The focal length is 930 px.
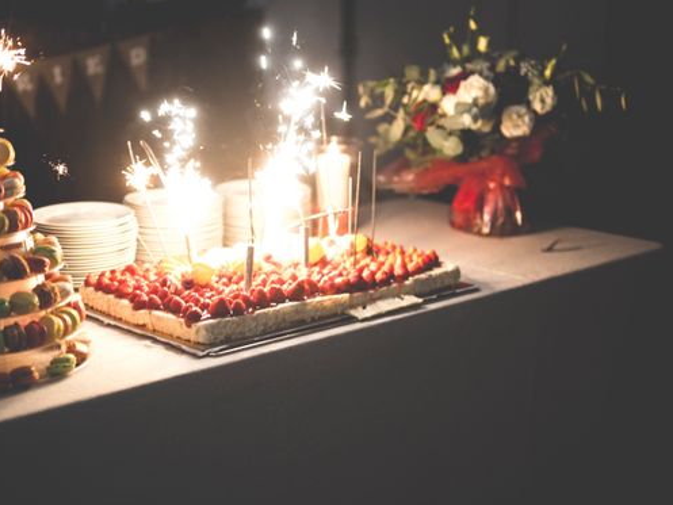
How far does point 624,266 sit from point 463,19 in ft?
10.2

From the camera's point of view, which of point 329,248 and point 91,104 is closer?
point 329,248

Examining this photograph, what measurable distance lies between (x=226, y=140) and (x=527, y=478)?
1400 millimetres

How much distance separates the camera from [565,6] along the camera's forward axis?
4724 millimetres

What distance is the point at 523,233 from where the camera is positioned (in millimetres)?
2661

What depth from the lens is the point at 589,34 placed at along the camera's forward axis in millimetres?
4638

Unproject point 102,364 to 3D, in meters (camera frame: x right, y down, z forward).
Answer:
(-0.42, 0.20, 1.63)

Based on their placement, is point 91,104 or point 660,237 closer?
point 91,104

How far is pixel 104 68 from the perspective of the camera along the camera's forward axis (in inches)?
115

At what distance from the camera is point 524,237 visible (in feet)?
8.65

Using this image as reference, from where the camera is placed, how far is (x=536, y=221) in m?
2.83

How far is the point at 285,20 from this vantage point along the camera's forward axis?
5417 mm

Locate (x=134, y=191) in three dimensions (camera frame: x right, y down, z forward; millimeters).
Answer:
(-541, -163, 2459)

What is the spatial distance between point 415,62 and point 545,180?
293 centimetres

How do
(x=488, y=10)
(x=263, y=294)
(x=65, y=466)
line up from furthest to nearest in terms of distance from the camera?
(x=488, y=10) > (x=263, y=294) > (x=65, y=466)

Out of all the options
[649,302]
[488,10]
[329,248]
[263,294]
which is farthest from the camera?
[488,10]

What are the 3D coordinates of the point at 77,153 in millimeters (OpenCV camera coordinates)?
(-780, -298, 2762)

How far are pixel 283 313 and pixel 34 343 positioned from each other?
1.59ft

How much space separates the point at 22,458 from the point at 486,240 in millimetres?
1555

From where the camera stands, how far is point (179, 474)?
1577mm

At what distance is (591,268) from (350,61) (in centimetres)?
311

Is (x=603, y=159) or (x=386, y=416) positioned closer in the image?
(x=386, y=416)

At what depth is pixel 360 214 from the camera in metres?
2.85
